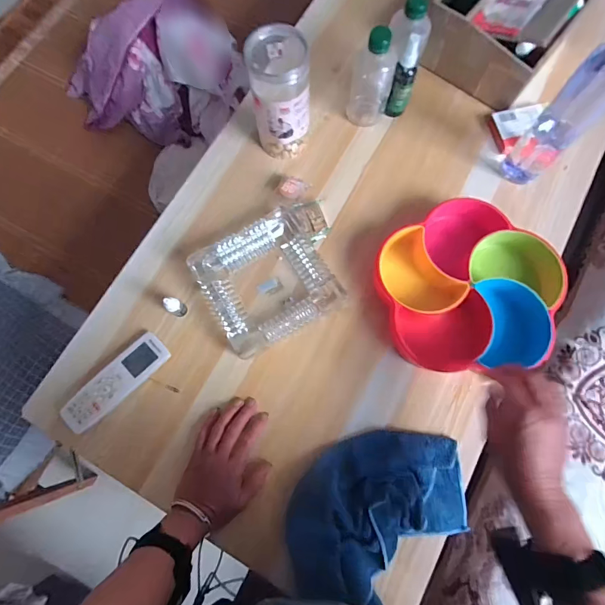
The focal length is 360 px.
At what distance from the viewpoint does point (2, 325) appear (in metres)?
0.850

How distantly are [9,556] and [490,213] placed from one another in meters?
1.465

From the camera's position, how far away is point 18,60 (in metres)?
1.139

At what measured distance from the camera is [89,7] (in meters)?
1.194

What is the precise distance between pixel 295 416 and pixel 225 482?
123 millimetres

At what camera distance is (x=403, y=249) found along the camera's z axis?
550 millimetres

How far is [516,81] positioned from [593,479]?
2.573 ft

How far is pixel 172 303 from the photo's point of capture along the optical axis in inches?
20.16

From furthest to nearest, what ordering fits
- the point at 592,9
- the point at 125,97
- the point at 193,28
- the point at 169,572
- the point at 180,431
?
1. the point at 125,97
2. the point at 193,28
3. the point at 592,9
4. the point at 180,431
5. the point at 169,572

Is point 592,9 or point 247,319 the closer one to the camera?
point 247,319

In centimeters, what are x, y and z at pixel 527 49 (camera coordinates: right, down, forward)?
(35.8, -40.2, 57.8)

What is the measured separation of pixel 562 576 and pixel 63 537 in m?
1.289

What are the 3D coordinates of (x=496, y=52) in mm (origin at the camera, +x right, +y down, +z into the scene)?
(302, -389, 565)

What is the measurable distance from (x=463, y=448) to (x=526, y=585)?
16.7 centimetres

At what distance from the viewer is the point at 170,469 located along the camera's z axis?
50.0 centimetres

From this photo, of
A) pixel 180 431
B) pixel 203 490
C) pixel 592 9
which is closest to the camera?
pixel 203 490

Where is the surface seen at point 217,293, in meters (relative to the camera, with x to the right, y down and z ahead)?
(-0.126, -0.013, 0.536)

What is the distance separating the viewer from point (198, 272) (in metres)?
0.546

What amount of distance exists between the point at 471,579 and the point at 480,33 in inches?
38.62

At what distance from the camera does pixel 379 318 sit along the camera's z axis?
548 mm

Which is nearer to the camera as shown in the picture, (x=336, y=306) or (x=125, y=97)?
(x=336, y=306)

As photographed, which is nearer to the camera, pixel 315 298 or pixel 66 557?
pixel 315 298

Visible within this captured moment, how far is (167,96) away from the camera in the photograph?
1.015 m
